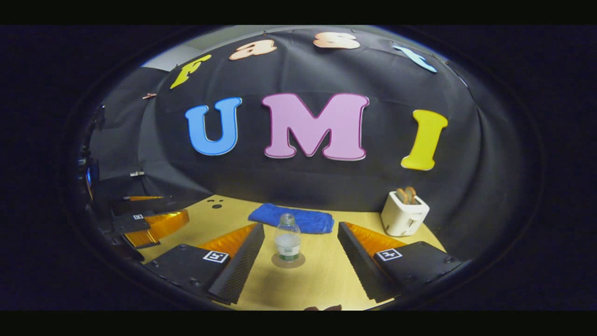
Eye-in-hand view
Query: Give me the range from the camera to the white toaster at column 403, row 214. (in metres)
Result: 0.411
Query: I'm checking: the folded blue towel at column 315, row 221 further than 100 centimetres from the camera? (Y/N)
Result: N
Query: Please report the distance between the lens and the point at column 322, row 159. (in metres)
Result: 0.590
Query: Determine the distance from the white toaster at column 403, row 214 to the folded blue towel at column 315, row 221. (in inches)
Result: 13.9
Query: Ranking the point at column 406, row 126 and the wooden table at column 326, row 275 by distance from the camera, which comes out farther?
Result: point at column 406, row 126
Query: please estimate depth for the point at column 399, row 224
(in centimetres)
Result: 42.6
